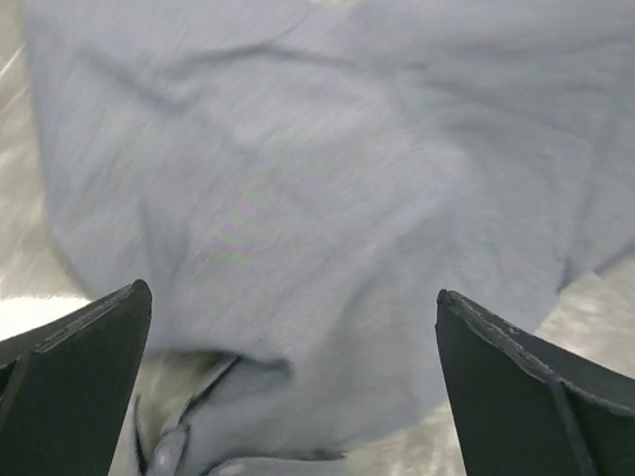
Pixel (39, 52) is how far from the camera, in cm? 32.8 centimetres.
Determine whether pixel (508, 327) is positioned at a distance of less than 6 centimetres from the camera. No.
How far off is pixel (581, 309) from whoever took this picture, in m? 0.454 metres.
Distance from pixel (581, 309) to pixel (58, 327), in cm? 45.7 centimetres.
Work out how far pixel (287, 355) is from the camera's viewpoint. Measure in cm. 31.0 centimetres.
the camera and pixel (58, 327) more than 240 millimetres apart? No.
